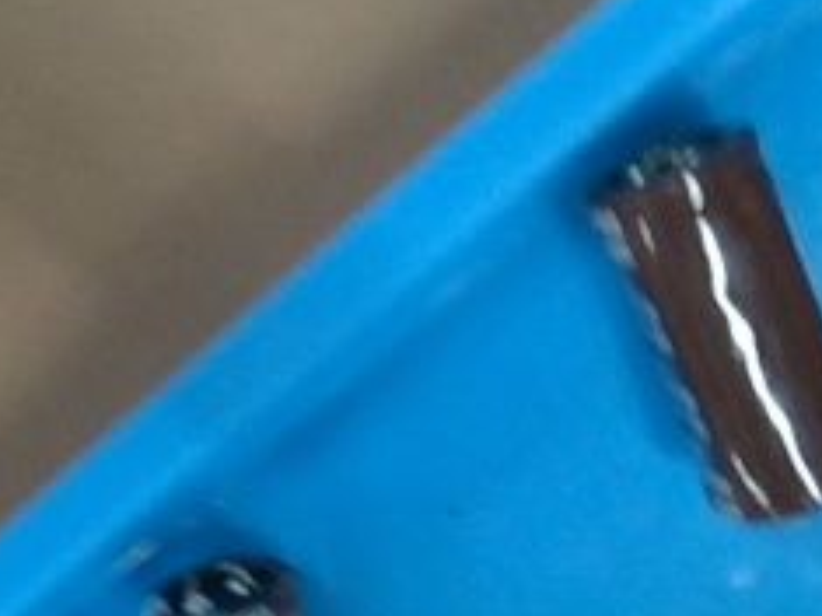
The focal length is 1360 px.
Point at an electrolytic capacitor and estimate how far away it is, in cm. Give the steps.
Location: (694, 218)
Opposite edges: (662, 144), (806, 509)
Size in the image = √((806 − 662)² + (509 − 144)²) = 392 px
Real size ≈ 6.4 cm
Depth = focal length × real size ÷ size in the image = 1360 × 6.4 ÷ 392 = 22.2 cm
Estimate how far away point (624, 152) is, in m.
0.230
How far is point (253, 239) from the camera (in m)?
0.255
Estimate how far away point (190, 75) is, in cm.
24.6
